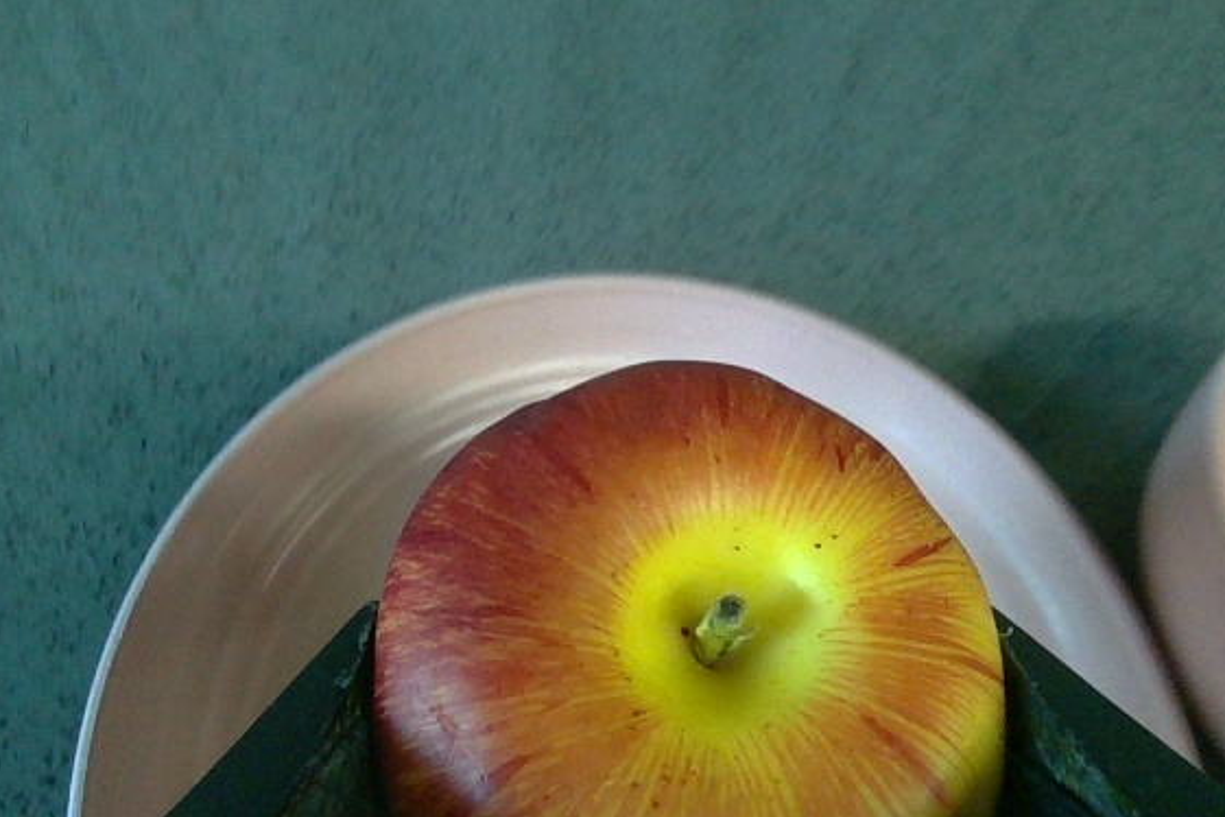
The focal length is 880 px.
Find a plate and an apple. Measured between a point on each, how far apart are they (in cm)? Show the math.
Plate: at (274, 549), depth ≈ 17.2 cm
Apple: at (691, 700), depth ≈ 7.8 cm
Gap across the image ≈ 7.0 cm
Depth gap = 17.2 - 7.8 = 9.4 cm
Total distance = sqrt(gap across the image^2 + depth gap^2) = sqrt(7.0^2 + 9.4^2) = 11.7 cm
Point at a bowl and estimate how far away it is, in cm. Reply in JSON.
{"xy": [1210, 492], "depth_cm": 16.0}
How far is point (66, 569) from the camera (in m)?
0.182
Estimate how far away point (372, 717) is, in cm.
8.2
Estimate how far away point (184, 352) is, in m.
0.211
